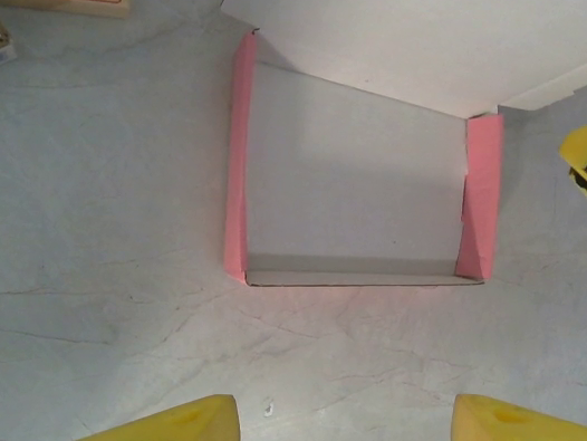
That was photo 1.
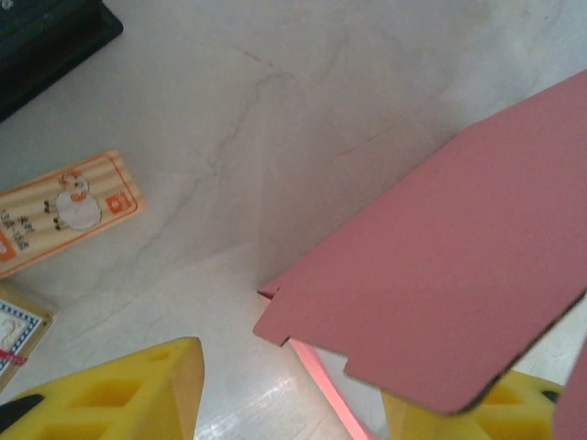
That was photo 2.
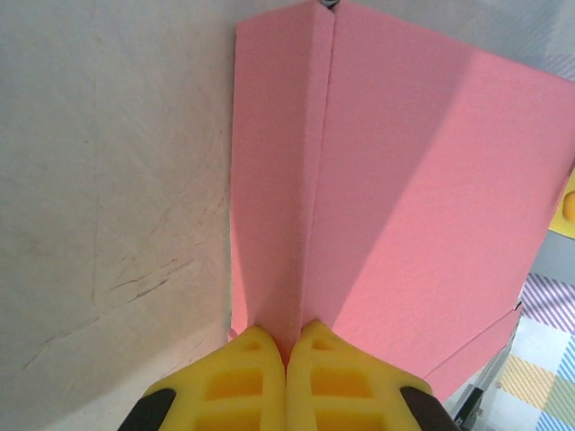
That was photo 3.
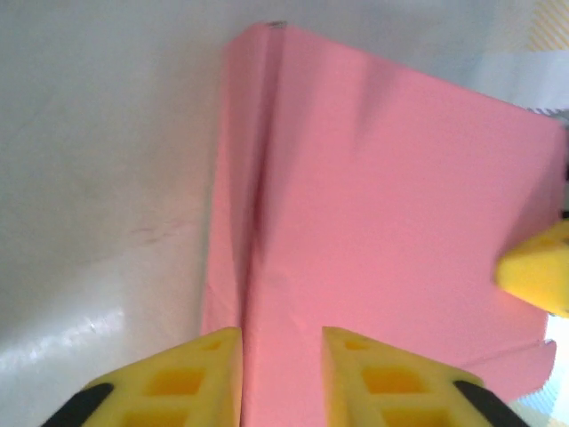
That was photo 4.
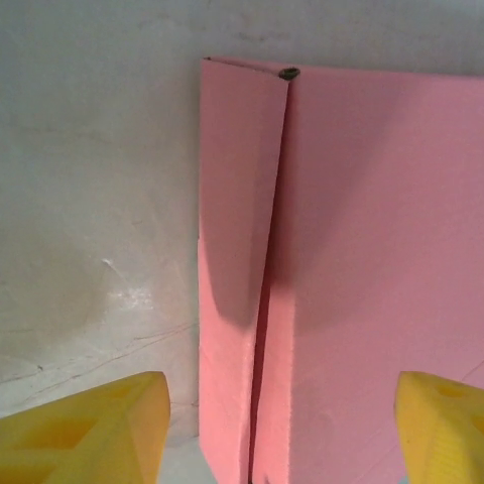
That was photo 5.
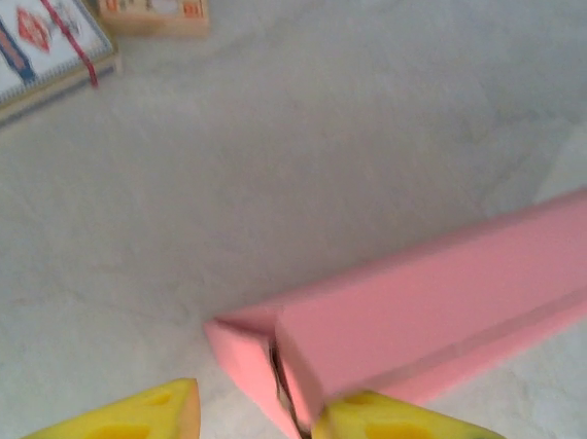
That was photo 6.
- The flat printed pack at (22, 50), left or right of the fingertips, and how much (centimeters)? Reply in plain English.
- Seen from the wrist camera, the flat printed pack at (22, 50) is offset from the fingertips by 11.4 centimetres left.
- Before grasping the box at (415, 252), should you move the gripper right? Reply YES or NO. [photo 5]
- YES.
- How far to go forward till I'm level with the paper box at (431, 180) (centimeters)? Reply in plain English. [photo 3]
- Ignoring sideways offset, the paper box at (431, 180) is ahead of the fingertips along the approach axis by 3.8 centimetres.
